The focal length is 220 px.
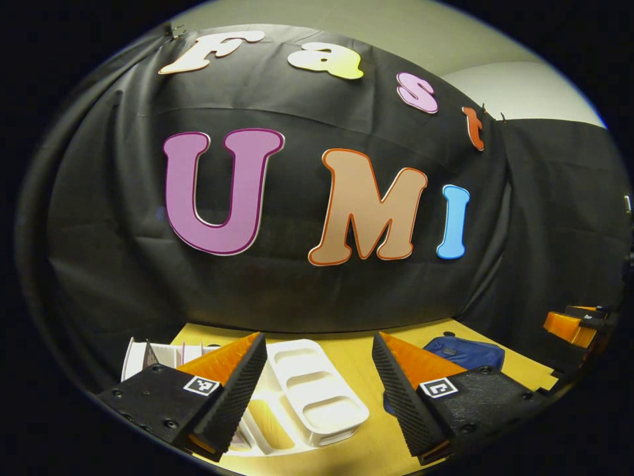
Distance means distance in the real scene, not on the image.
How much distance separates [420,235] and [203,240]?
0.583 metres

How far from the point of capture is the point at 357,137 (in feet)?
1.503

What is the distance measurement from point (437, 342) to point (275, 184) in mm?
649

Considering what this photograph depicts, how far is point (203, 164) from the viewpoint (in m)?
0.405

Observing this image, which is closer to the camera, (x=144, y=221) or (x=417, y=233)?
(x=144, y=221)

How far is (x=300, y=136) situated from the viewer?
434mm

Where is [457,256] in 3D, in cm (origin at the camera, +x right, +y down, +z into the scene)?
(49.5, 7.0, 62.8)

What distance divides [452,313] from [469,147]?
0.745 metres

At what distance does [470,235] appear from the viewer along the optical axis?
0.626 meters

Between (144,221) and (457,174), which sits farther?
(457,174)

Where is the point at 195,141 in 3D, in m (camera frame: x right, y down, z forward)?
(-0.281, -0.253, 0.380)

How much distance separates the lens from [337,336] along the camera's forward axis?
0.613 m

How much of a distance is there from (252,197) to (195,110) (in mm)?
309

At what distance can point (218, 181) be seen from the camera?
1.386 feet

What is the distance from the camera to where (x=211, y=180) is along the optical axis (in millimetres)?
419

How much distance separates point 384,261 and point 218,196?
0.461 m

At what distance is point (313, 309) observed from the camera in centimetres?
56.1

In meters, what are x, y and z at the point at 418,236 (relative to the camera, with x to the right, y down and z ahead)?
(0.297, -0.007, 0.572)

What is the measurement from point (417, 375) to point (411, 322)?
27.86 inches

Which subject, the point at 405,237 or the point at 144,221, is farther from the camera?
the point at 405,237

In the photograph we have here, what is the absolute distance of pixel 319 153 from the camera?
447 millimetres
